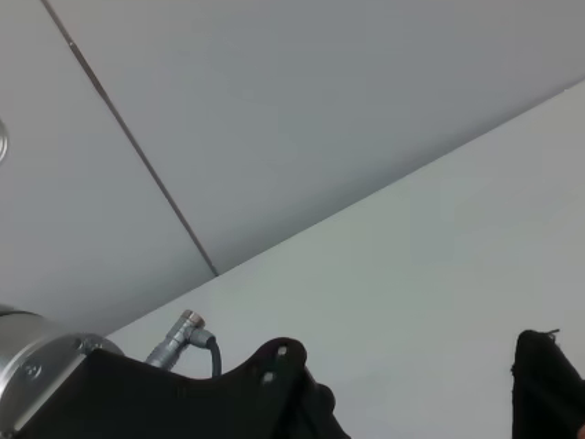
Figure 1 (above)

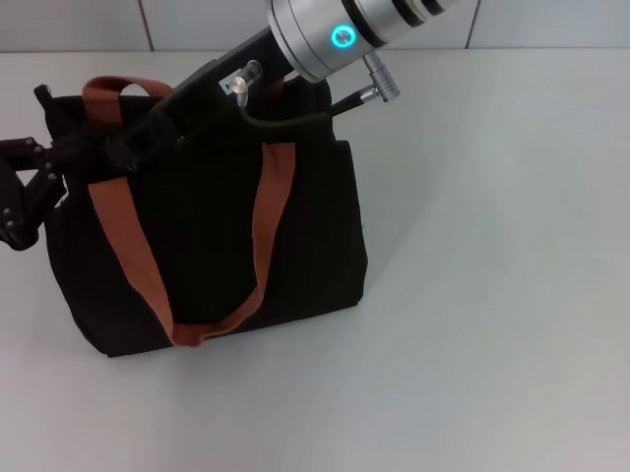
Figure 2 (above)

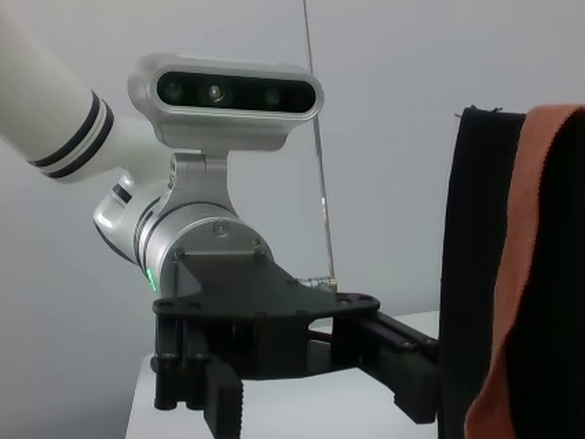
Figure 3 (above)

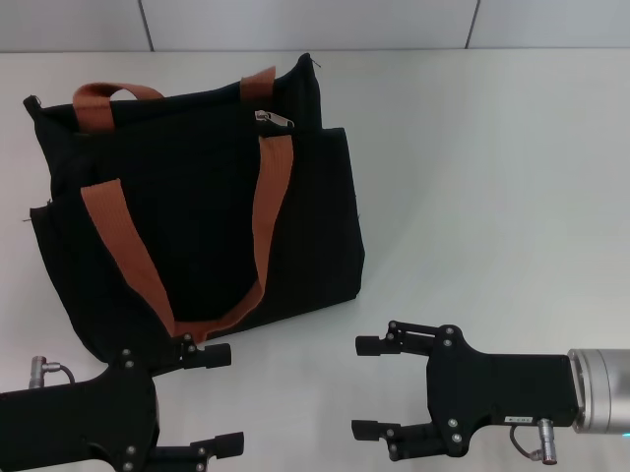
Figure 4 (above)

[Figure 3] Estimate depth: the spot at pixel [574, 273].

About 32.3 centimetres

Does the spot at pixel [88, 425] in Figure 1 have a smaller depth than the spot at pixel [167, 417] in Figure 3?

Yes

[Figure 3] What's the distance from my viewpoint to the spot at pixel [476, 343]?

About 36.6 centimetres

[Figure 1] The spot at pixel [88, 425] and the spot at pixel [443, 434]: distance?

About 30.3 centimetres

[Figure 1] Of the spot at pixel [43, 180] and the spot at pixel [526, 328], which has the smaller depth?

The spot at pixel [526, 328]

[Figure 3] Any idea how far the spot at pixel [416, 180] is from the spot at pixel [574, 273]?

About 49.7 centimetres

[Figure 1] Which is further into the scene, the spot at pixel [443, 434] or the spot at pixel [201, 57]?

The spot at pixel [201, 57]

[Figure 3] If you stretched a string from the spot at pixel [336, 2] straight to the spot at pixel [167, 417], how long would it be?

About 40.8 centimetres

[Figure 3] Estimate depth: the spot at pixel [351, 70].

About 79.2 centimetres

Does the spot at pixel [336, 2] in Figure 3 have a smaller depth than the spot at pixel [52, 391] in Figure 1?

No

